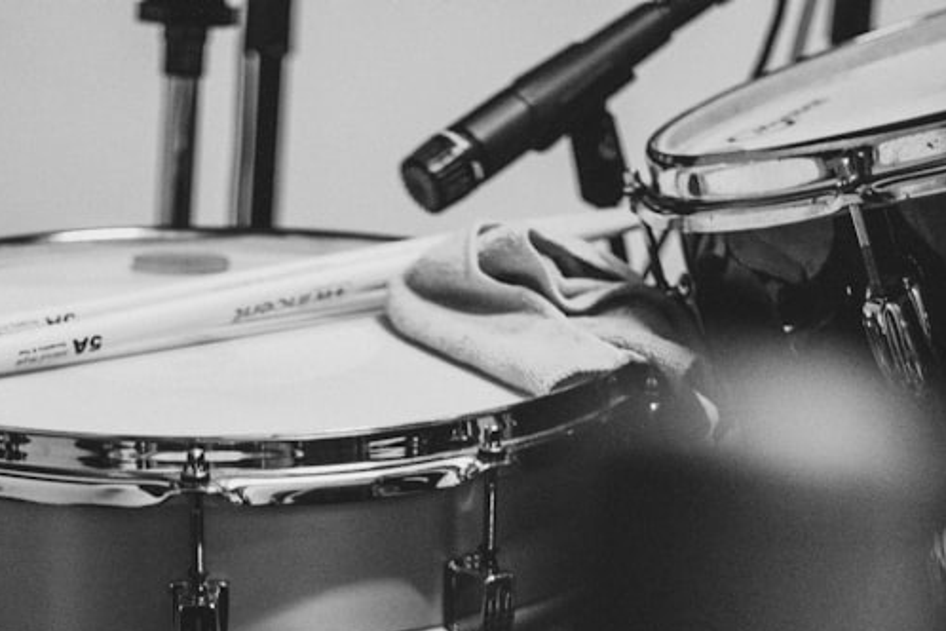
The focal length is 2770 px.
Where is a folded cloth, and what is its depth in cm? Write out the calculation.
Position in the image: (538, 308)
Opposite edges: (390, 282), (690, 335)
Span in the image = sqrt((690 - 390)^2 + (335 - 282)^2) = 305 px
Real span: about 12.7 cm
Distance = focal length * real span / span in the image = 2770 * 12.7 / 305 = 115.3 cm
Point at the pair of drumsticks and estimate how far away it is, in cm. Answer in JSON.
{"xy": [162, 316], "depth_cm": 114.4}
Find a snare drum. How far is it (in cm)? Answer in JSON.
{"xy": [173, 497], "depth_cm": 102.6}
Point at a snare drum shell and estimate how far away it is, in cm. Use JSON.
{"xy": [132, 561], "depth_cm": 104.9}
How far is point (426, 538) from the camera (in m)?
1.069
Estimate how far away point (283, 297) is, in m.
1.178
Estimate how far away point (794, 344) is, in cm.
112.1
